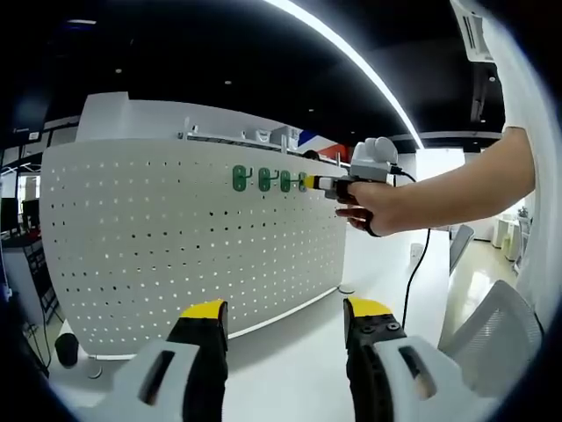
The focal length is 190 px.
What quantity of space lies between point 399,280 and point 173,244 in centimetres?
69.0

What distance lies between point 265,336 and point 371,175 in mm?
366

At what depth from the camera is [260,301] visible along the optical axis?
357 millimetres

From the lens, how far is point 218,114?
2.551 meters

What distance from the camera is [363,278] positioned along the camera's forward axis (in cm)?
60.0

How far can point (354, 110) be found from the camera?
3.033 m

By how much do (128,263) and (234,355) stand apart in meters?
0.243

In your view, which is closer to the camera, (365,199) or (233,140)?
(365,199)

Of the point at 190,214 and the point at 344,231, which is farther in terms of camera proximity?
the point at 344,231

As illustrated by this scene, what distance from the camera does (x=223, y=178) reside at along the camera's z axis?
288 millimetres

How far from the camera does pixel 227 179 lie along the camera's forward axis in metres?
0.294

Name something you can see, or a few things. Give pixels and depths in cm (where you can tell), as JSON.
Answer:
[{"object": "black cable", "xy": [411, 279]}, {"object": "white pegboard", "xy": [176, 237], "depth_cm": 24.5}, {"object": "white table", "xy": [299, 369], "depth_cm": 23.4}]

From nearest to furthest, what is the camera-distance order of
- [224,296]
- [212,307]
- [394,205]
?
[212,307]
[394,205]
[224,296]

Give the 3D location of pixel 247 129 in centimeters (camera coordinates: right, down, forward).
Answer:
(-62.8, -144.6, 290.4)

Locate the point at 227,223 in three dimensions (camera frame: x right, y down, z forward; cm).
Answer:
(-9.3, 1.6, 30.0)

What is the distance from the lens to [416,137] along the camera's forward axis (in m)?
3.390

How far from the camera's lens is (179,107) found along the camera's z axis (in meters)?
2.141

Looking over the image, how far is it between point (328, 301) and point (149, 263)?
17.53 inches
